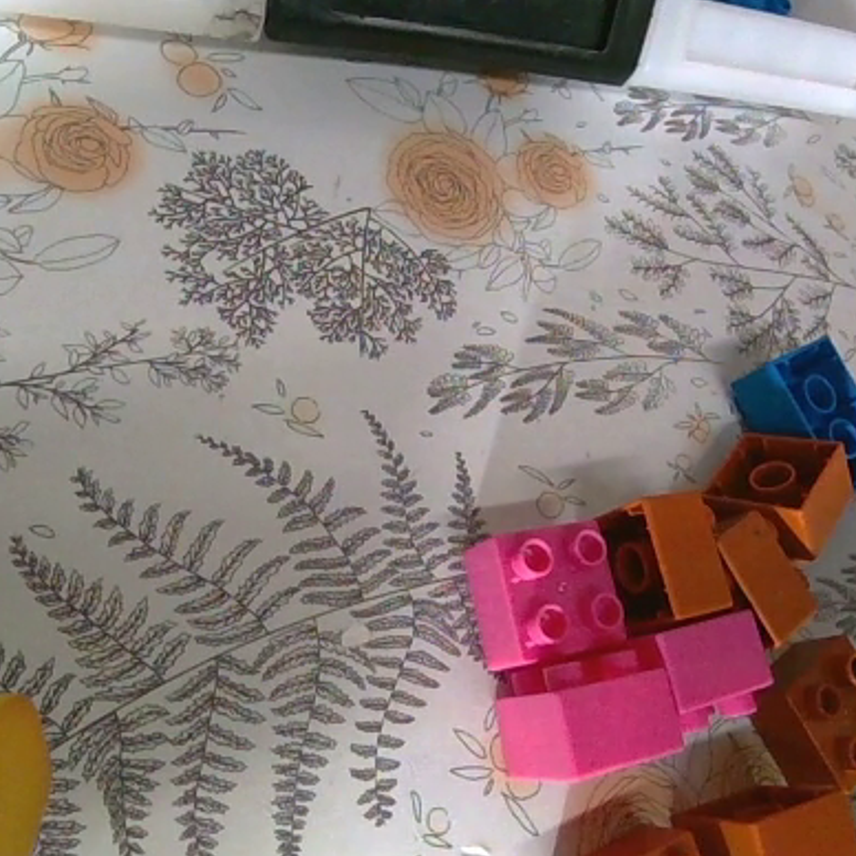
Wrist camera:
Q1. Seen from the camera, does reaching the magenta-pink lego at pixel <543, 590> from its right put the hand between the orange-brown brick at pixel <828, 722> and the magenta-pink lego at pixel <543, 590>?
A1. yes

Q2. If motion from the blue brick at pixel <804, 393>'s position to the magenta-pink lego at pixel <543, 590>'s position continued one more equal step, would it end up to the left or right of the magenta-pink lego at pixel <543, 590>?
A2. left

